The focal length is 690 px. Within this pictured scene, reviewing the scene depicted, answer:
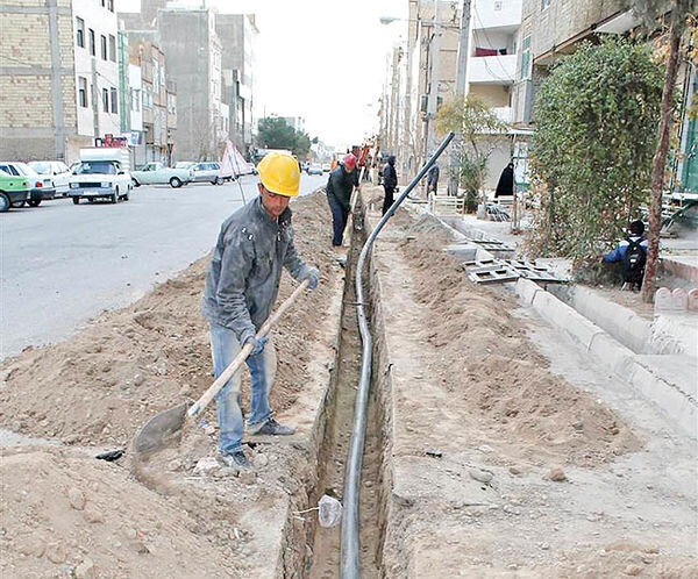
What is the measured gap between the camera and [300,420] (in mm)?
5008

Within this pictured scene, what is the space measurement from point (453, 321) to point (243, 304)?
4.01 m

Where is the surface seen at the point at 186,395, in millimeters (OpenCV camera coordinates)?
(-1152, 755, 4863)

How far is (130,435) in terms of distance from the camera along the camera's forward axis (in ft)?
14.3

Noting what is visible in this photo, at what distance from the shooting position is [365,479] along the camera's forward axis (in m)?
5.34

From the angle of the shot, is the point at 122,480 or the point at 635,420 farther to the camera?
the point at 635,420

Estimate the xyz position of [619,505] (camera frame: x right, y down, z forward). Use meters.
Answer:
(1.50, 1.19, 3.79)

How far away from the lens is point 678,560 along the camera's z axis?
9.45ft

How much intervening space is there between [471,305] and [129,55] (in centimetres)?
5017

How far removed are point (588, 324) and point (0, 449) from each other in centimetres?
544

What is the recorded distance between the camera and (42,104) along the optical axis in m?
37.2

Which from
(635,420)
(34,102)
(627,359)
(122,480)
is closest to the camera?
(122,480)

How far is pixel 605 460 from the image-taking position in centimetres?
436

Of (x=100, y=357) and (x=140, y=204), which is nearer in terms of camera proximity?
(x=100, y=357)

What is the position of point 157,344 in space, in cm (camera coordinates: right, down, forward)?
(-156, 45, 557)

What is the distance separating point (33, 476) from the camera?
289 cm

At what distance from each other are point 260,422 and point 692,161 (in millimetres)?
10881

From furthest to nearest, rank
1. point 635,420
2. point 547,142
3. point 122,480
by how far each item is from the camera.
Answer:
1. point 547,142
2. point 635,420
3. point 122,480

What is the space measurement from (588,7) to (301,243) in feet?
27.2

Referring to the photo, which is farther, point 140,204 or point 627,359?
point 140,204

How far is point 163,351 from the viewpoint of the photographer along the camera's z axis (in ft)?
17.5

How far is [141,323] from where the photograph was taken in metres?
6.27

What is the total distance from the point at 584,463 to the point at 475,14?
1431 inches
